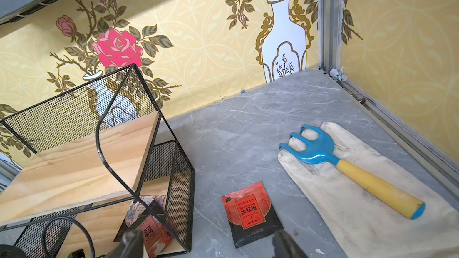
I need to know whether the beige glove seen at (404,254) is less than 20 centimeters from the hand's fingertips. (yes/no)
no
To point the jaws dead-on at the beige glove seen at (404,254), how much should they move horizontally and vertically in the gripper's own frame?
right 23.8 centimeters, down 14.3 centimeters
